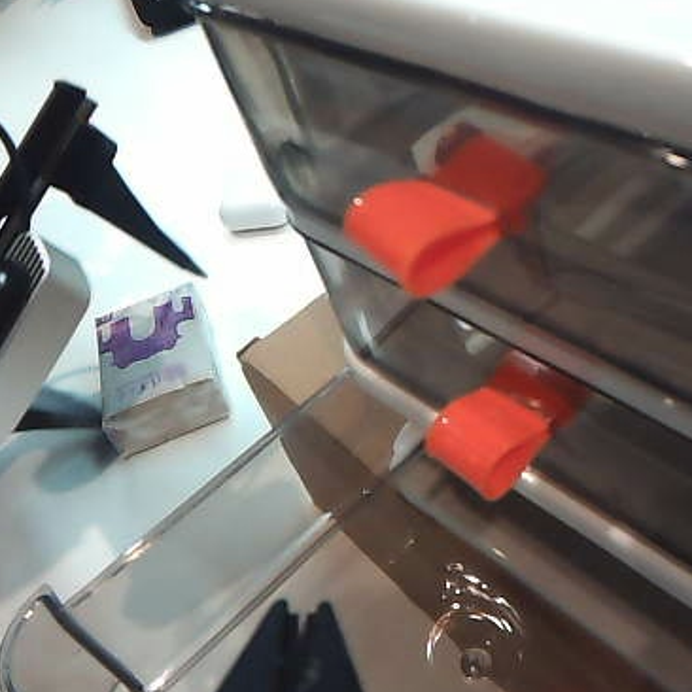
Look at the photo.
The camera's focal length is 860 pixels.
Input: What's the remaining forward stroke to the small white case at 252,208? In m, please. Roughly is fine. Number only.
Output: 0.38
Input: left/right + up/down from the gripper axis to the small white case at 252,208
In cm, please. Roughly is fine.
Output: 7 to the left / 13 down
